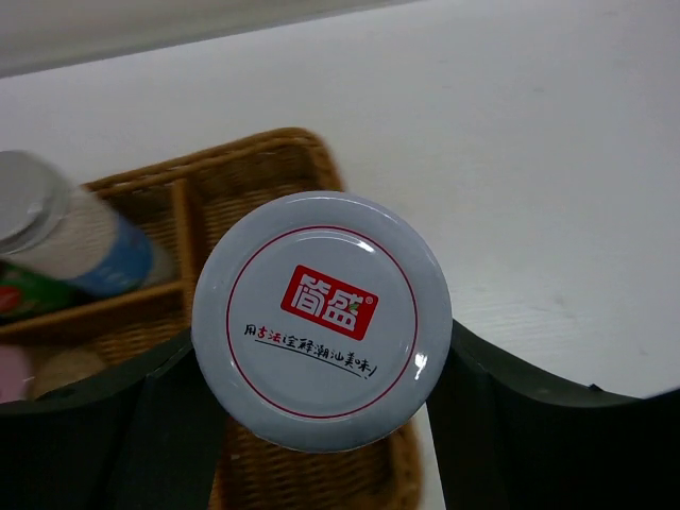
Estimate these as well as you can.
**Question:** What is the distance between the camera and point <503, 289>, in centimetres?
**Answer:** 33.4 cm

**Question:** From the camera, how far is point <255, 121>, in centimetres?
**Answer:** 41.8 cm

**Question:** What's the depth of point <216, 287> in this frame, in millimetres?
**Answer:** 94 mm

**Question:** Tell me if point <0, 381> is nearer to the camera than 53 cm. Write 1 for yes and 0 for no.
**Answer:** 1

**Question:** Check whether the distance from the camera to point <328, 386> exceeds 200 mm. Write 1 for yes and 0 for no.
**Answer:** 0

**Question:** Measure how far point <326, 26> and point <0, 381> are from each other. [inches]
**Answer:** 17.0 in

